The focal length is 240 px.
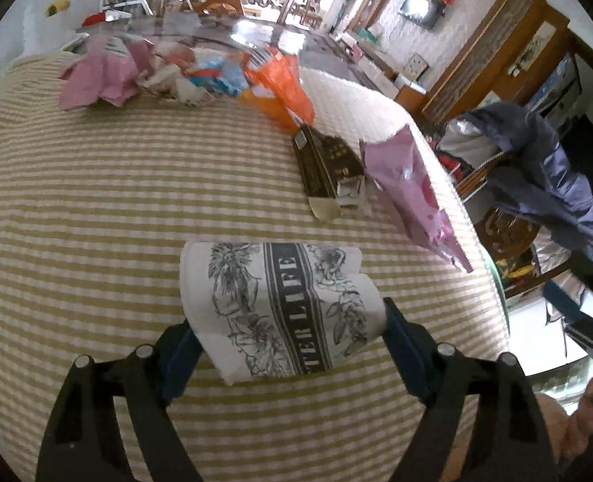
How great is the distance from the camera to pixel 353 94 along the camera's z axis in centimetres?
32.0

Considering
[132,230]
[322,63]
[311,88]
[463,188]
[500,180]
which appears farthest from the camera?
[463,188]

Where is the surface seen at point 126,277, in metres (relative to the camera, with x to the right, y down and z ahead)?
(-0.099, 0.022, 0.116)

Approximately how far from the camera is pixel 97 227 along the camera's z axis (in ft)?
0.393

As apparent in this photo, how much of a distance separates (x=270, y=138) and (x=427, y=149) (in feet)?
0.835

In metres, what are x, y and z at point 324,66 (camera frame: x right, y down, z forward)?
(0.051, -0.314, 0.357)

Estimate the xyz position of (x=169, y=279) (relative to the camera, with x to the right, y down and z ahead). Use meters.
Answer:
(-0.073, 0.022, 0.126)

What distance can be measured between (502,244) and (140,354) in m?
0.779

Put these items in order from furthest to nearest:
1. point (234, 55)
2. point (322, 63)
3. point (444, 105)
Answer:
point (444, 105) > point (322, 63) > point (234, 55)

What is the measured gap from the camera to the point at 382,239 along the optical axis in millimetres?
194

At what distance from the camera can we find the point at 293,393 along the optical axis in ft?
0.390

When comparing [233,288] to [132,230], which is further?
[132,230]

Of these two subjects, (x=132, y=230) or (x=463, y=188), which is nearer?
(x=132, y=230)

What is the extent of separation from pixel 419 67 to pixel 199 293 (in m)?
3.119

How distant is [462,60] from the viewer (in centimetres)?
145.4

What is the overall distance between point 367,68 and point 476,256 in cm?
306.9

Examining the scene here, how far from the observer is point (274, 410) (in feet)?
0.364

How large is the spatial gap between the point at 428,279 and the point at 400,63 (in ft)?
10.788

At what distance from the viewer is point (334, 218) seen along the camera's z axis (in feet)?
0.585

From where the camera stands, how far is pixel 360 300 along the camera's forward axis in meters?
0.098

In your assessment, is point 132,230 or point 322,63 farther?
point 322,63

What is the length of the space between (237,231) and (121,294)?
0.277ft

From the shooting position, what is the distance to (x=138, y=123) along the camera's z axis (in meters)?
0.166
